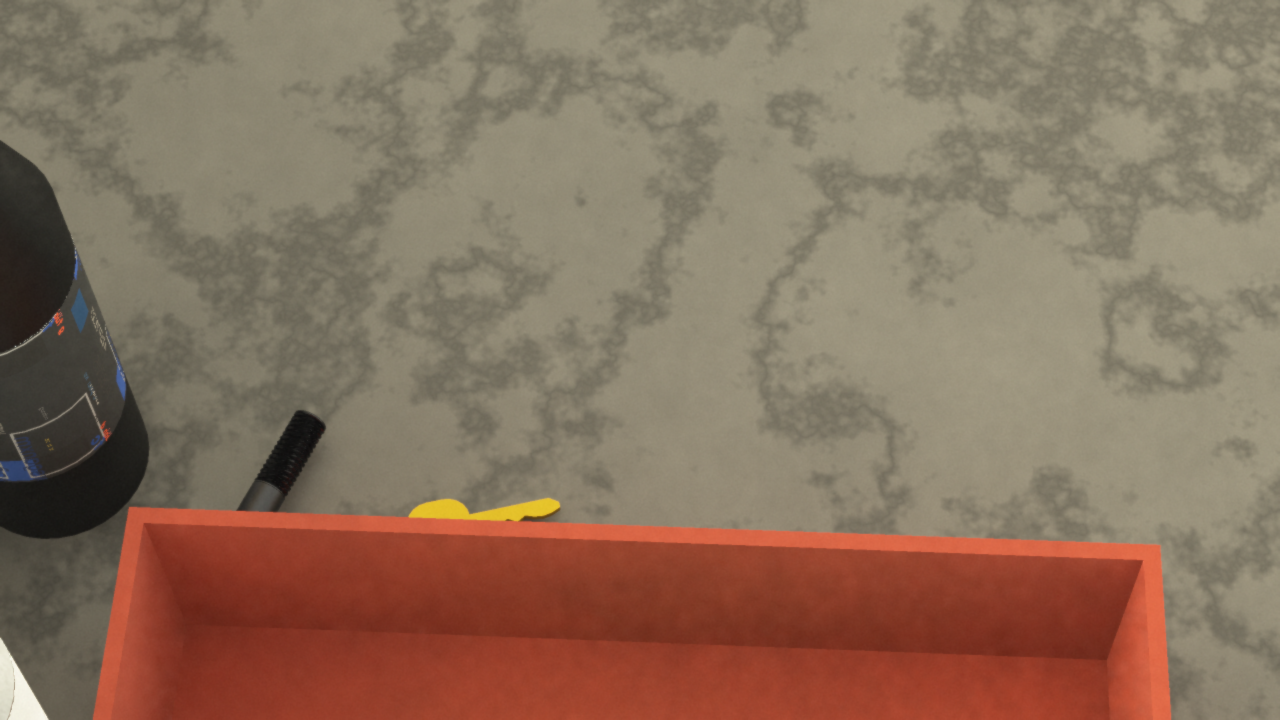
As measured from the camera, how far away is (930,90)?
35.07 inches

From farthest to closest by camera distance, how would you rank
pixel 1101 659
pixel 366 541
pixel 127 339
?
pixel 127 339 → pixel 1101 659 → pixel 366 541

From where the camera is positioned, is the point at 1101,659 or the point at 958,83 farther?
the point at 958,83

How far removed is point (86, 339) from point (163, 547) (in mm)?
66

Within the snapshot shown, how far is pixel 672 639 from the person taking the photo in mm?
778

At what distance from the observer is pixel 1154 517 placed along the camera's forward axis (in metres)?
0.80

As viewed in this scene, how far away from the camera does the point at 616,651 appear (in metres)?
0.78

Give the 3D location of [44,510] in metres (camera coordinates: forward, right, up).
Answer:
(0.789, -0.189, -0.048)

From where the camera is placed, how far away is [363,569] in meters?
0.74

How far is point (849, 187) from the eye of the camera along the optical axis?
0.87m

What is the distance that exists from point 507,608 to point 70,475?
0.14 metres

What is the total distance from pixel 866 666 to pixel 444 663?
0.13 meters

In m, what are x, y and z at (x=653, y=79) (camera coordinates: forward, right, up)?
(0.895, 0.005, 0.101)

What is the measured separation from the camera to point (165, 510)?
726 mm

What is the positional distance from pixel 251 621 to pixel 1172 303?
12.83 inches

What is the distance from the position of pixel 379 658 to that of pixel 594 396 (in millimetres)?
116

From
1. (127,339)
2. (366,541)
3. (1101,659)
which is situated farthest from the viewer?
(127,339)

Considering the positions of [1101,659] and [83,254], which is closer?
[1101,659]

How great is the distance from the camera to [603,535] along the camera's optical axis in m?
0.72

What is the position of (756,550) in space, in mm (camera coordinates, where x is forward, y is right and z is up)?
(720, 34, -55)

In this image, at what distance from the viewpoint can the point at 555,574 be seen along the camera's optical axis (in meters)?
0.74

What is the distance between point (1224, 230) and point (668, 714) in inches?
10.37
